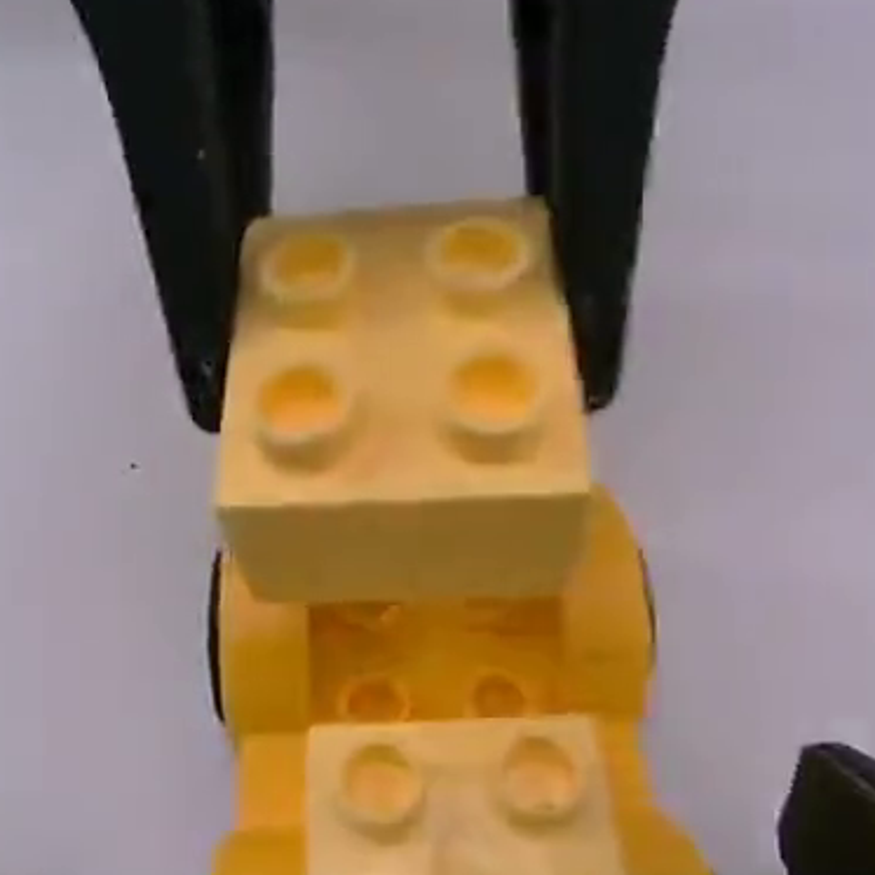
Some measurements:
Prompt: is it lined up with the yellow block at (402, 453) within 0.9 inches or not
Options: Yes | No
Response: No

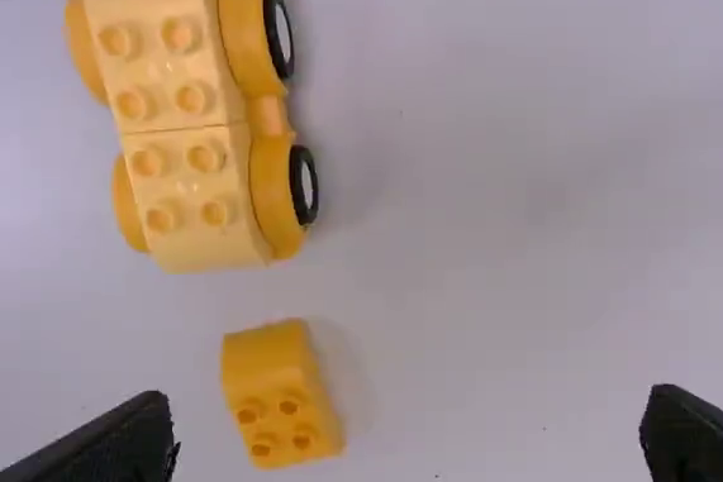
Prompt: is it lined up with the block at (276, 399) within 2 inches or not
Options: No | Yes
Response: No

